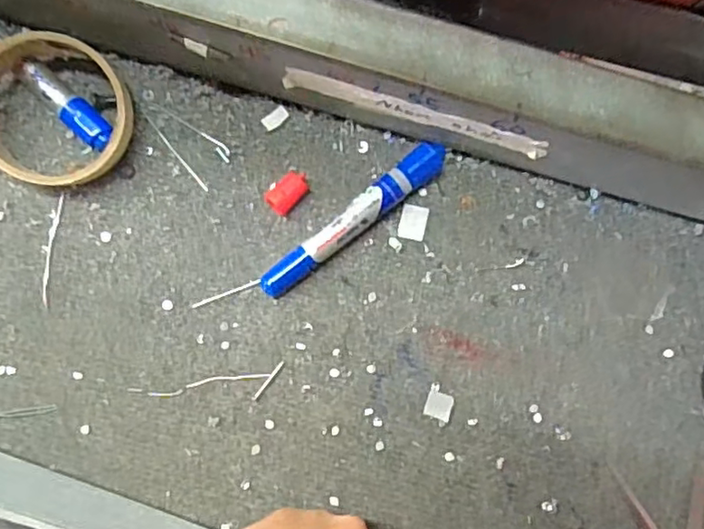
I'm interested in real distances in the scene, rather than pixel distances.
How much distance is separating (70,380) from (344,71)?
24.1 centimetres

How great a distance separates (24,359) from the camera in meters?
0.367

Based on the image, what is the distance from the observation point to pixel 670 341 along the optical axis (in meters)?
0.393

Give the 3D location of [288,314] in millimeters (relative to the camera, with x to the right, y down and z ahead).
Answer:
(-40, 31, 381)

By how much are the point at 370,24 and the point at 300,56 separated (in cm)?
4.0

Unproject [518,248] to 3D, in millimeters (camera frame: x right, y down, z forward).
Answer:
(106, -10, 394)

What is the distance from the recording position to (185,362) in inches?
14.72

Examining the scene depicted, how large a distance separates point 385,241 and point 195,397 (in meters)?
0.151

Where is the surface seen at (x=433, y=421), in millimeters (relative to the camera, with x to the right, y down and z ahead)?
(50, 97, 378)

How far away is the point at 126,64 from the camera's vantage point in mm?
391

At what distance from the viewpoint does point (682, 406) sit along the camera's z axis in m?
0.390

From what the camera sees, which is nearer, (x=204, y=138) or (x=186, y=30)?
(x=186, y=30)

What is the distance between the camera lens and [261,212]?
0.388m

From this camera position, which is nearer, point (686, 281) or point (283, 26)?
point (283, 26)

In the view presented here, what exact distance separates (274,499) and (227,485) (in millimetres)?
29

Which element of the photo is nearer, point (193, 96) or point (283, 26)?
point (283, 26)

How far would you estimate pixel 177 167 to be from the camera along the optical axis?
38.5 cm

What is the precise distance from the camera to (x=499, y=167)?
0.397 meters

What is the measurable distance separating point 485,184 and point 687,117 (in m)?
0.119

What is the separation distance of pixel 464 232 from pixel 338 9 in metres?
0.156

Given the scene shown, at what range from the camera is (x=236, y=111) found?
0.391m
